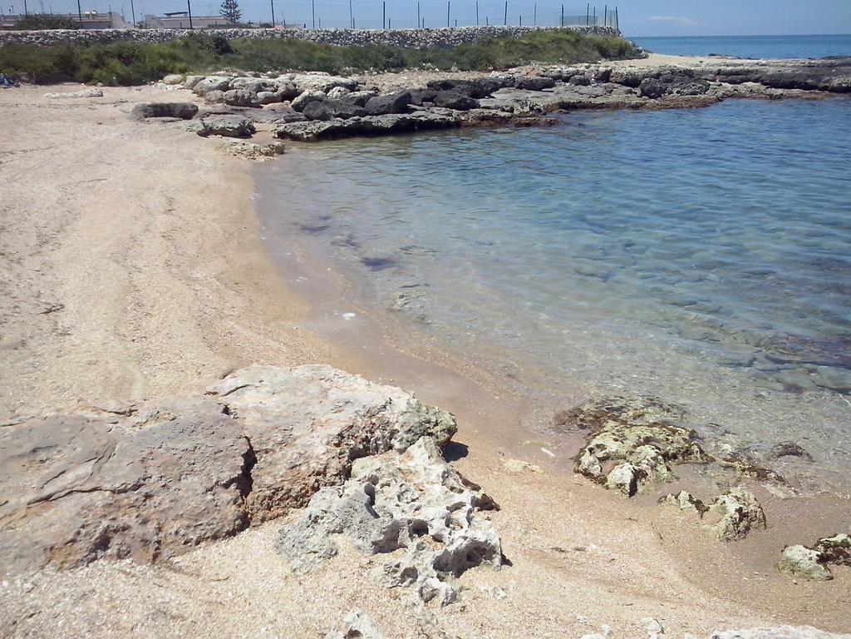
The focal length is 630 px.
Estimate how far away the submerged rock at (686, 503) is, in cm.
423.8
